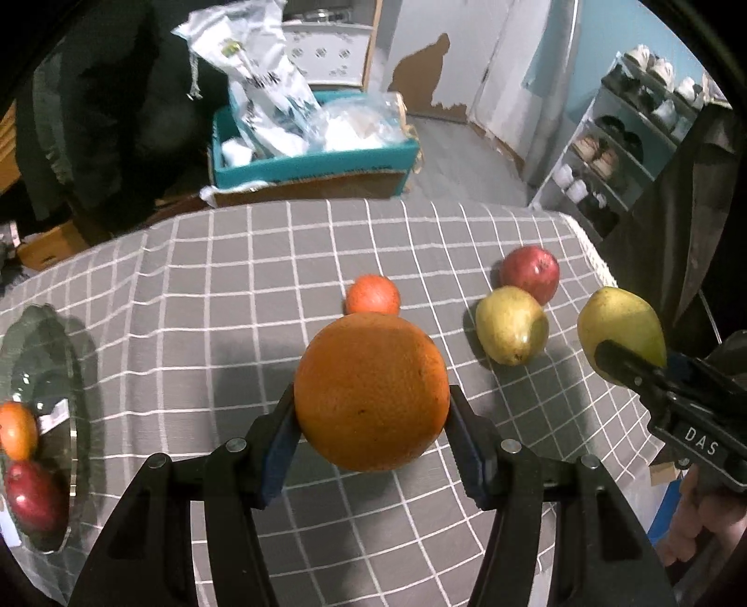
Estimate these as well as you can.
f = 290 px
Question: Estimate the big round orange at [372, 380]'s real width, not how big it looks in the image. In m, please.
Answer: About 0.053 meters across.

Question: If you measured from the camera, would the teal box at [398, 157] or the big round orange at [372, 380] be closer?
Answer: The big round orange, I think.

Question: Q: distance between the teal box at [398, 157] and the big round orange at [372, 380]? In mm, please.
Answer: The distance is about 465 millimeters.

